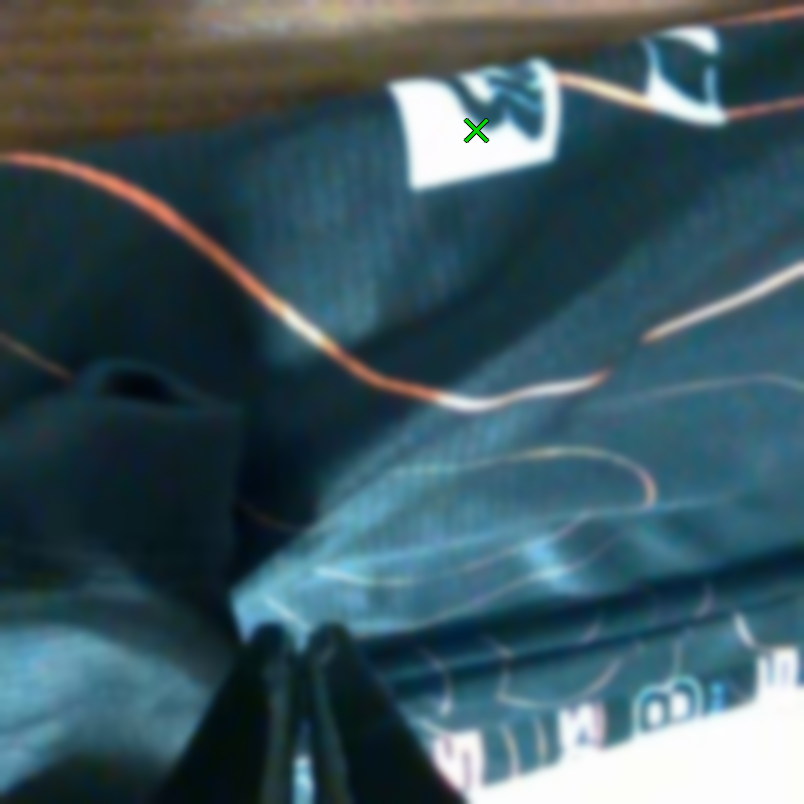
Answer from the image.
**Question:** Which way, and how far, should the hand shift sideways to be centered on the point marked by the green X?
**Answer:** Right 2.1 centimetres.

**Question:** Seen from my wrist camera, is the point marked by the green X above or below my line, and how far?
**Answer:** Up 6.4 centimetres.

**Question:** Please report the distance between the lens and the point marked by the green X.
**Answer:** 8.2 centimetres.

